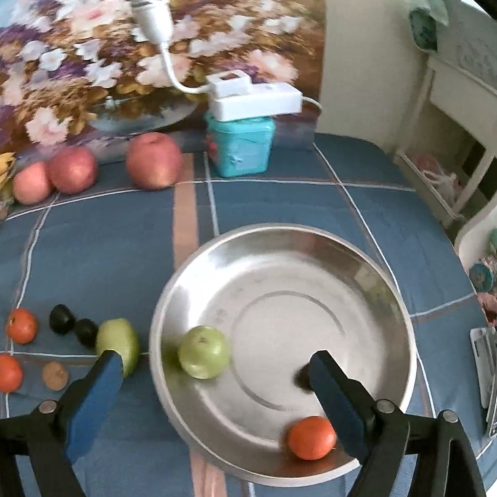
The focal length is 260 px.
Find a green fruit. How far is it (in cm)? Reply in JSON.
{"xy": [204, 351], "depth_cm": 16.9}
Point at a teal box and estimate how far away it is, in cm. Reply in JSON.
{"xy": [241, 146], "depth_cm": 28.9}
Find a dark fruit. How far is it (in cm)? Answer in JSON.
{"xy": [302, 377], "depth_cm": 20.1}
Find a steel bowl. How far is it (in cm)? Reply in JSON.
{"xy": [371, 267], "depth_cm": 22.0}
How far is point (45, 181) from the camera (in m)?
0.304
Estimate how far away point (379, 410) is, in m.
0.063
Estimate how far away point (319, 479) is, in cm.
13.0
